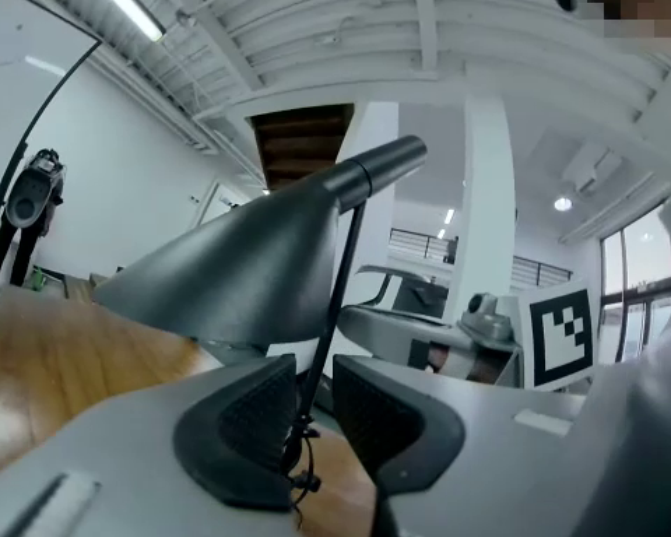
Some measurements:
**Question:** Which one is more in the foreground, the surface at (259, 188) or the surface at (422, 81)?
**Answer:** The surface at (422, 81), it seems.

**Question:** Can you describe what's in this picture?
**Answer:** Dark gripper jaws are around the thin stand of a dark desk lamp, in a large white room with a wooden surface, a square black-and-white marker and big windows.

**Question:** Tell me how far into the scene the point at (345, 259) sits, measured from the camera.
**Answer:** It's roughly 0.19 meters from the lens.

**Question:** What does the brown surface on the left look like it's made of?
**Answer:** Wood

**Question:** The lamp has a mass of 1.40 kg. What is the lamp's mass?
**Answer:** The lamp's mass is 1.40 kg.

